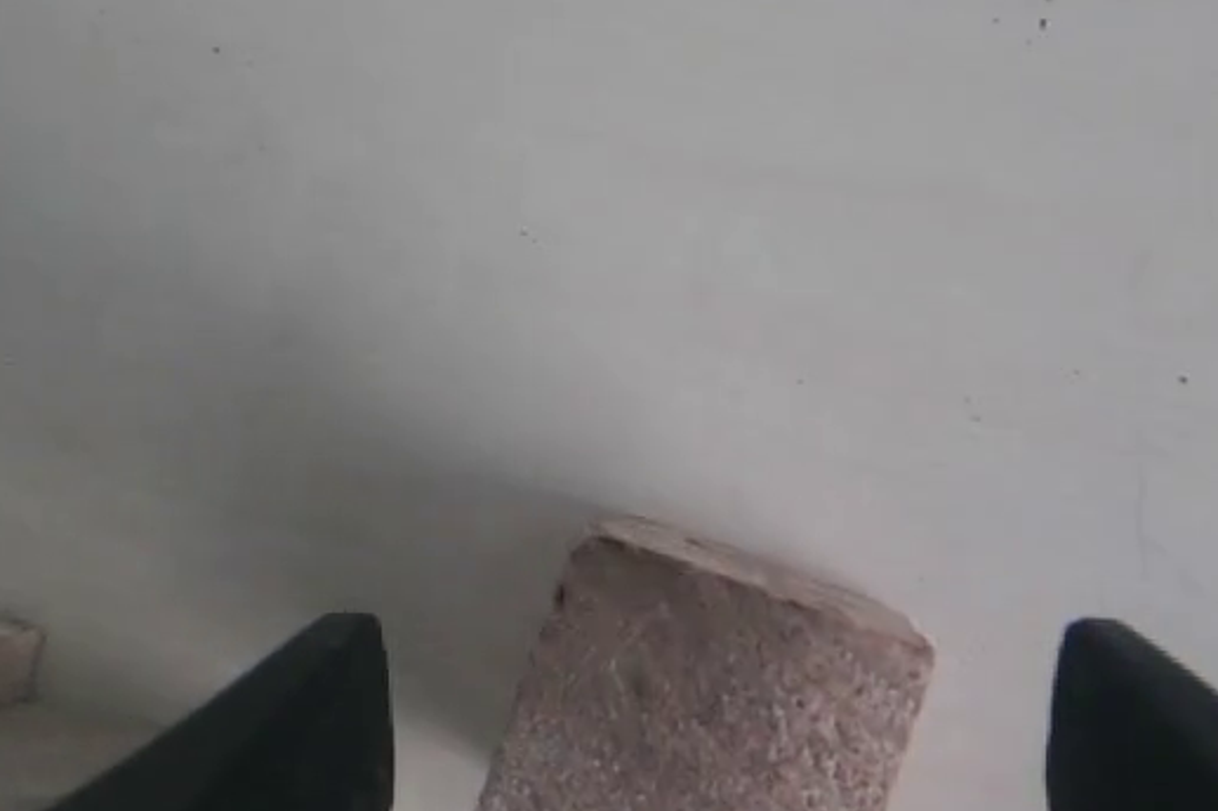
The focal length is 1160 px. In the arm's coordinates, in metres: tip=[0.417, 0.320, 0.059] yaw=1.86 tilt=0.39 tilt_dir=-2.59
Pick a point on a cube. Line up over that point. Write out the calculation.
Cube: at (682, 807)
Spot straight below the gripper: (729, 643)
Gap right in the image ≈ -0.005 m
Gap up in the image ≈ -0.020 m
Image right, in the arm's axes = (cos(yaw), sin(yaw)) = (cos(1.86), sin(1.86)) = (-0.285, 0.958)
Image up, in the arm's axes = (-sin(yaw), cos(yaw)) = (-0.958, -0.285)
Move = gap right * image right + gap up * image up = -0.005 * (-0.285, 0.958) + (-0.020) * (-0.958, -0.285) = (0.021, 0.001) m
New position = tip + move = (0.417, 0.320) + (0.021, 0.001) = (0.438, 0.321) m
Distance to move = sqrt(0.021^2 + 0.001^2) = 0.021 m
Lined up before moving (within 0.02 m)? 0.021 >= 0.02, so no
